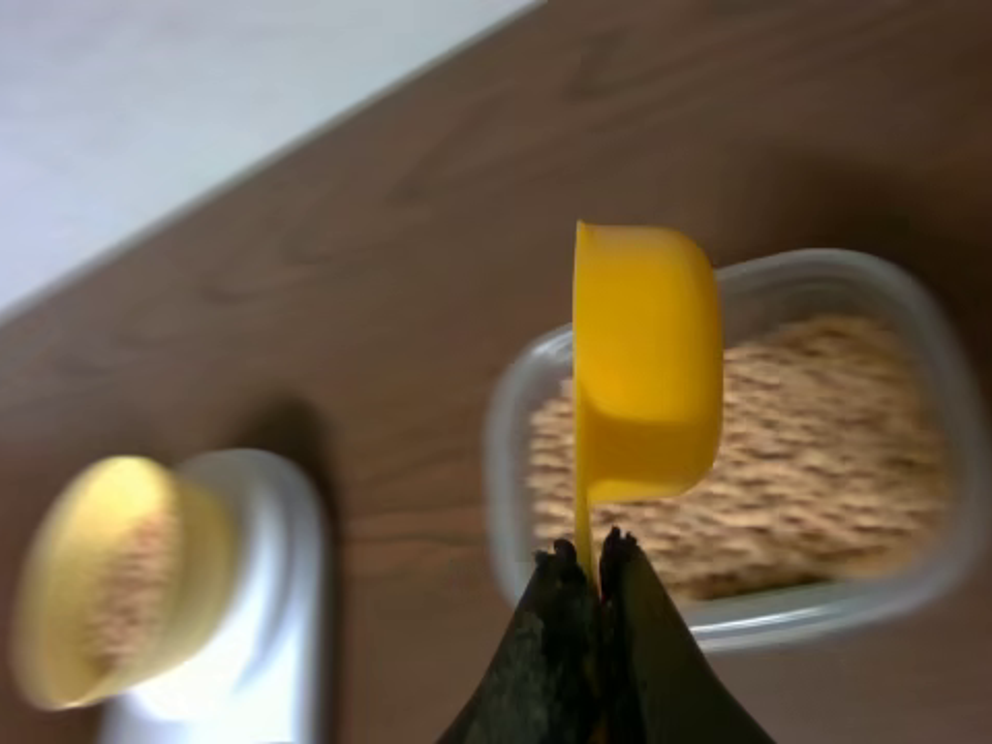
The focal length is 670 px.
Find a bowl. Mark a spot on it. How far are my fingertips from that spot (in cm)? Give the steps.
Where the fingertips would meet: pixel (573, 615), depth ~ 9.5 cm
Bowl: pixel (122, 494), depth ~ 36.5 cm
Forward = object depth - fingertip depth = 36.5 - 9.5 = 27.0 cm
Right of the fingertips ~ -24.7 cm
Down from the fingertips ~ 3.4 cm
Straight-line distance = sqrt(forward**2 + right**2 + down**2) = sqrt(27.0**2 + (-24.7)**2 + 3.4**2) = 36.8 cm
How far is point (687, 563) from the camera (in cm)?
23.2
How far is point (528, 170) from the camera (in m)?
0.404
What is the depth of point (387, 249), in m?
0.438
